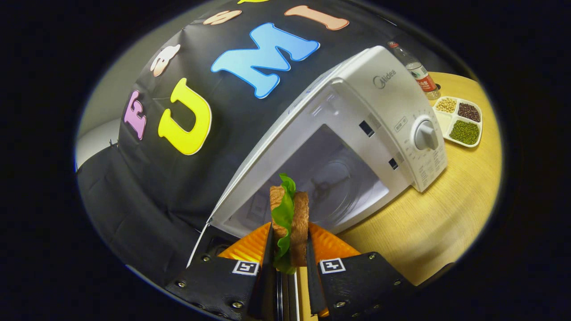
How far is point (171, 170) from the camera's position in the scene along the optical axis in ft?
1.775

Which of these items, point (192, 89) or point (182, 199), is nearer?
point (192, 89)

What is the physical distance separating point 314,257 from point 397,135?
150 millimetres

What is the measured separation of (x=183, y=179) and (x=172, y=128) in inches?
11.08

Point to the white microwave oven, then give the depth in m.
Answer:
[383, 111], 0.103 m

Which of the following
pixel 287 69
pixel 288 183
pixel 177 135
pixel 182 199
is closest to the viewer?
pixel 288 183

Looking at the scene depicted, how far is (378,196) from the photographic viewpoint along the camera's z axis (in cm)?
20.4

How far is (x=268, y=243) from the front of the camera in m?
0.096

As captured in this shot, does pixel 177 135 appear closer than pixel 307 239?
No

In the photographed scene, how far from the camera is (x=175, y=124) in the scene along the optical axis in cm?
45.6

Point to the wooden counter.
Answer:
(428, 223)

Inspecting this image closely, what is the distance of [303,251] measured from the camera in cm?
10.2

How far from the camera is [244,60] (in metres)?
0.360

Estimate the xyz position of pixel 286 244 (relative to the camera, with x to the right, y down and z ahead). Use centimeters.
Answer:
(0.0, 8.0, 10.6)

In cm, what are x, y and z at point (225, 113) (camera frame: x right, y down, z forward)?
(-21.8, -20.1, 44.3)

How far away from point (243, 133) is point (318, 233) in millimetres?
445

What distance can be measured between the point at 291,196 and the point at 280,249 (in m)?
0.059

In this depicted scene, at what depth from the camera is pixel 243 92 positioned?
1.354 ft

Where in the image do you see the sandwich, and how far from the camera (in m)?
(290, 218), 0.121 m

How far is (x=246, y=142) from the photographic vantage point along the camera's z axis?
485mm

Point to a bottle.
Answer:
[417, 71]
